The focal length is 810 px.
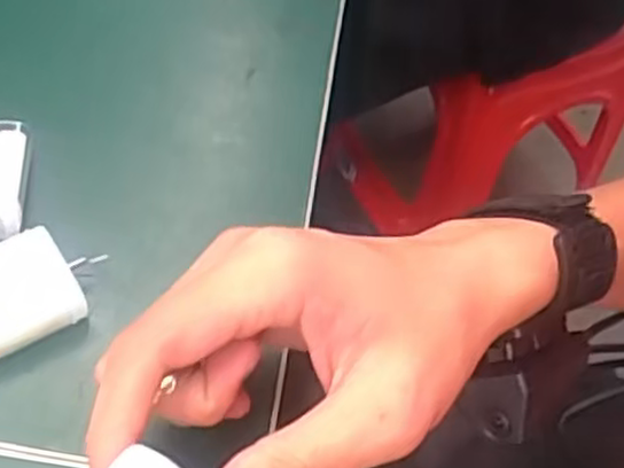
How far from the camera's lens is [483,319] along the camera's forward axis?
0.882 feet

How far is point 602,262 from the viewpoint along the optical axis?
1.010 feet

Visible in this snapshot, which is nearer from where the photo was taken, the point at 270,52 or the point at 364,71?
the point at 270,52

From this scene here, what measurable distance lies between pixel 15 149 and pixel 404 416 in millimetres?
211

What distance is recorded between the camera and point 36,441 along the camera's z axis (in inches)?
11.45

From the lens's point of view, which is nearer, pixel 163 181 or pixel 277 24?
pixel 163 181

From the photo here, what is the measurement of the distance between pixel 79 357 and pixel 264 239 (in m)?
0.12

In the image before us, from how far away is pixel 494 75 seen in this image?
884mm

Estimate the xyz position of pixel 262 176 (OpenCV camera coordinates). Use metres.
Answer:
(-0.023, -0.027, 0.375)

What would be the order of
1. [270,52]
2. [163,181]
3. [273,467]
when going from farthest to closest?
[270,52]
[163,181]
[273,467]

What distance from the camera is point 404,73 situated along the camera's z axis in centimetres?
83.3

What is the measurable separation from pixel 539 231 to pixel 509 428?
0.08 m

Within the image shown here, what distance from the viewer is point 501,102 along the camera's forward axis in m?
0.96

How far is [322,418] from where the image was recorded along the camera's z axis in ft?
0.75

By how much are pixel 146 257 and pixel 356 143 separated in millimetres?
893

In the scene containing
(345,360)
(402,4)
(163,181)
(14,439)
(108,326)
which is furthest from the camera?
(402,4)

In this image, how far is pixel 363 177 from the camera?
1212mm

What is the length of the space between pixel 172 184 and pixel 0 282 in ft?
0.29

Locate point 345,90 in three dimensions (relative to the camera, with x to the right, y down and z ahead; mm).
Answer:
(35, -148, 836)

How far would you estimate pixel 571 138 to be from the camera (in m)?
1.25

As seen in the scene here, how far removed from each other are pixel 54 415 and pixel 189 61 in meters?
0.20

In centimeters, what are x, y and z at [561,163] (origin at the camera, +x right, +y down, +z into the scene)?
(38.9, -11.0, 128.5)

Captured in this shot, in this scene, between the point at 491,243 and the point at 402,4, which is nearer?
the point at 491,243
